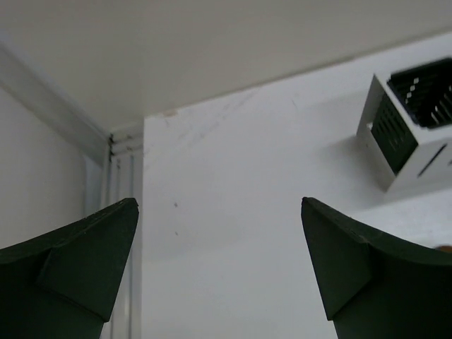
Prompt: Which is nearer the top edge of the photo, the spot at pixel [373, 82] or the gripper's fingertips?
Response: The spot at pixel [373, 82].

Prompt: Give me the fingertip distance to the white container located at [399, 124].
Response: ~0.278 metres.

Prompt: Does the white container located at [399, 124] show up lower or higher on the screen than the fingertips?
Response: Higher.

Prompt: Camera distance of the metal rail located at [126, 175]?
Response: ~0.524 metres.

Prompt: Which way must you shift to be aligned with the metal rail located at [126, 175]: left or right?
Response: Left.

